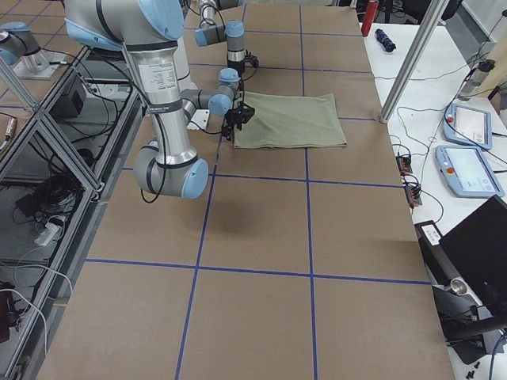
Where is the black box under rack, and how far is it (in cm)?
(69, 104), 242.1 cm
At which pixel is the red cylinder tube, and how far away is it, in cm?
(370, 14), 198.9 cm
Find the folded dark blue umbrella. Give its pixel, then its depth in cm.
(381, 36), 202.9 cm
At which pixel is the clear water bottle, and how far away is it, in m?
(478, 75), 1.616 m
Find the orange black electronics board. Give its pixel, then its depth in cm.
(413, 191), 127.9 cm
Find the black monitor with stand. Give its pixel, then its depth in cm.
(466, 266), 93.2 cm
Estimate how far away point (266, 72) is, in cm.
168.3
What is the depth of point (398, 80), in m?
1.250
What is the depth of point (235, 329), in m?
0.908
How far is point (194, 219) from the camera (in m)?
1.126
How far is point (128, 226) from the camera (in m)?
1.109
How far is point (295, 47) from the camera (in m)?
1.823
